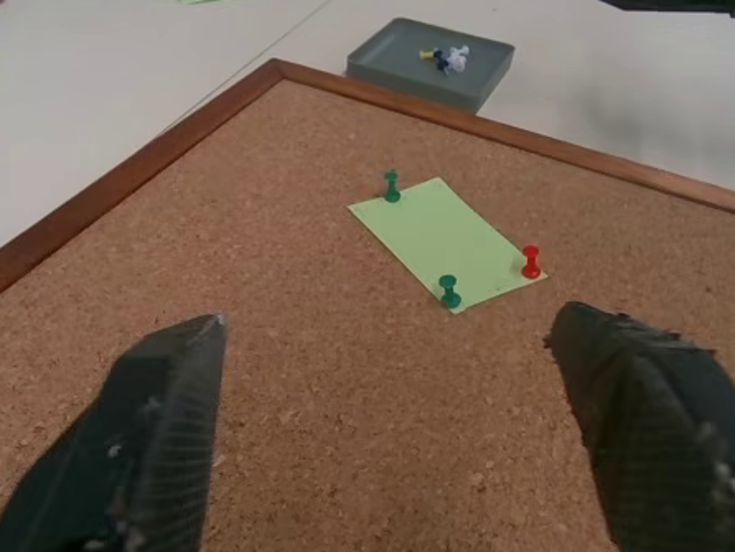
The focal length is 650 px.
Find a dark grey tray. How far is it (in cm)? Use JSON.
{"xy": [386, 61], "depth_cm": 43.3}
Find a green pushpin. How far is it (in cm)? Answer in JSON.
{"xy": [452, 300], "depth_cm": 24.5}
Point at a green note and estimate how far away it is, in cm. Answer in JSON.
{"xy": [430, 229], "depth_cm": 28.1}
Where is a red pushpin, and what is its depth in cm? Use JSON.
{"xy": [529, 251], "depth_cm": 26.3}
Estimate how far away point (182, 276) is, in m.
0.250
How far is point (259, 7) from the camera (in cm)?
50.3
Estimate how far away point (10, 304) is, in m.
0.233
